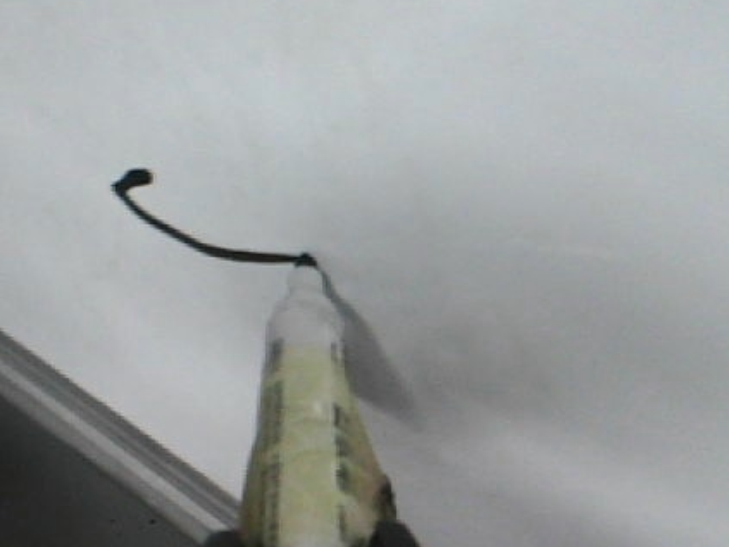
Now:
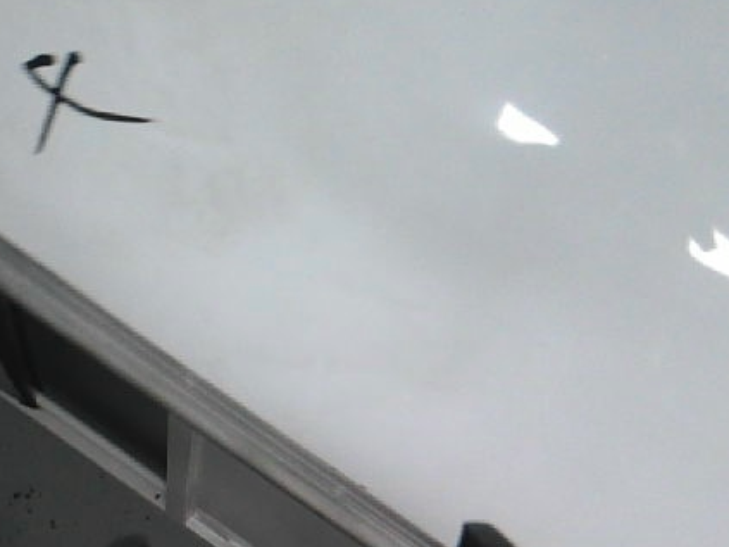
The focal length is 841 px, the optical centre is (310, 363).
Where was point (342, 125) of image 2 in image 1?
[690, 250]
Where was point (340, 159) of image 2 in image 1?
[688, 316]
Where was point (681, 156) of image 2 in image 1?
out of view
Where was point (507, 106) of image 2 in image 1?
out of view
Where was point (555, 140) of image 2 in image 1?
out of view
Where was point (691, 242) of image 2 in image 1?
out of view
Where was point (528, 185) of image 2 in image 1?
out of view
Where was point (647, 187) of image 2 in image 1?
out of view
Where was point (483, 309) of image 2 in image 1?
out of view
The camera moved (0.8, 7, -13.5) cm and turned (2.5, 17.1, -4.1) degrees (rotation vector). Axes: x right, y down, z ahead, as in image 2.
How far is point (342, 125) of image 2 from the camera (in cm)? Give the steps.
Same point in image 1: (690, 250)
Lens distortion: small
Corrected for the turn = (690, 250) rotated by (-2.5, -17.1, 4.1) degrees = (421, 312)
Disparity in y = 312 − 125 = 187 px
Pixels from centre = 312 − 363 = -51 px
Depth = (focal length × move down − pixels from centre × move ahead) / disparity = (841 × 7 − (-51) × (-13.5)) / 187 = (5887 − 688.5) / 187 = 5198.5 / 187 = 27.8 cm
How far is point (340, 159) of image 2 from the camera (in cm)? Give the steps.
Same point in image 1: (688, 316)
Lens distortion: small
Corrected for the turn = (688, 316) rotated by (-2.5, -17.1, 4.1) degrees = (416, 372)
Disparity in y = 372 − 159 = 213 px
Pixels from centre = 372 − 363 = 9 px
Depth = (focal length × move down − pixels from centre × move ahead) / disparity = (841 × 7 − 9 × (-13.5)) / 213 = (5887 − (-121.5)) / 213 = 6008.5 / 213 = 28.2 cm
